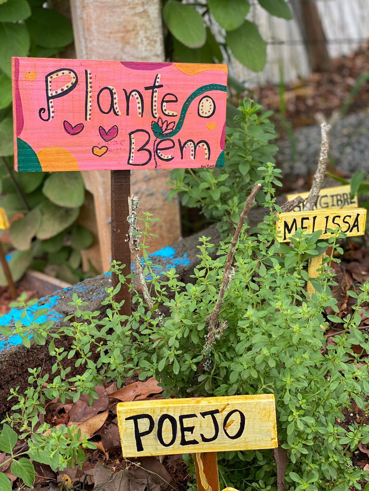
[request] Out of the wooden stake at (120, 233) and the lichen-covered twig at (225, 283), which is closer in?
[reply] The lichen-covered twig.
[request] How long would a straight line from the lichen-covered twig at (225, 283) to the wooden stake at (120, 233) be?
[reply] 9.3 inches.
